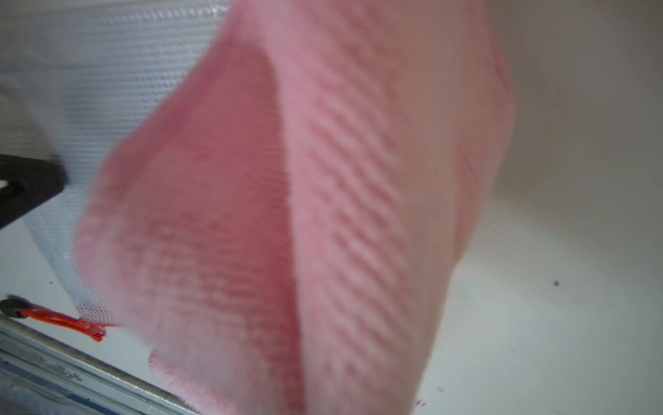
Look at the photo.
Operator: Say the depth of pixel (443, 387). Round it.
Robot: 15 cm.
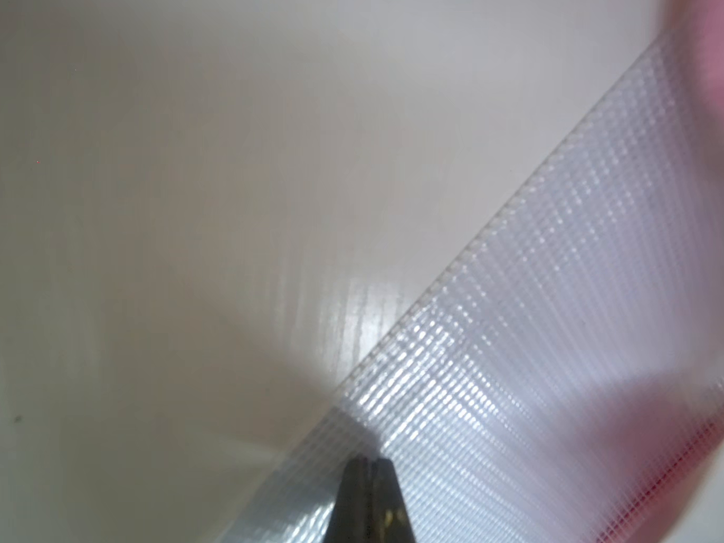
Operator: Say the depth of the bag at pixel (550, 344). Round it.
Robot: 10 cm.
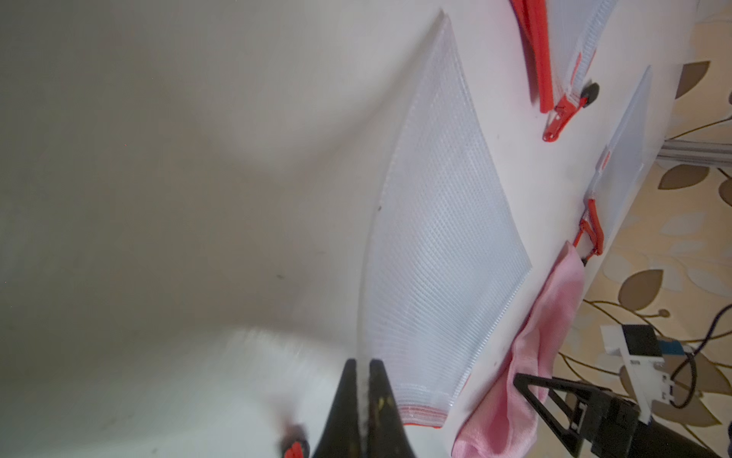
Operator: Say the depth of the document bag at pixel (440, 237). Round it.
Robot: 15 cm.
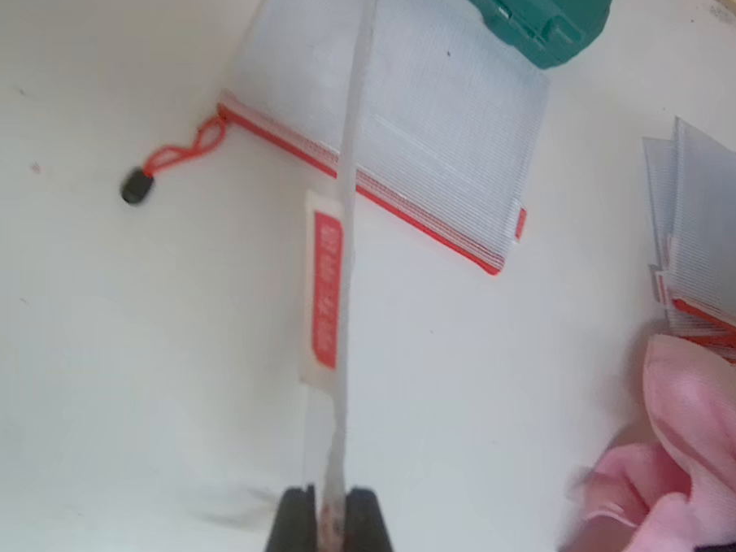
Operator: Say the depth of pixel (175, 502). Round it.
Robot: 32 cm.
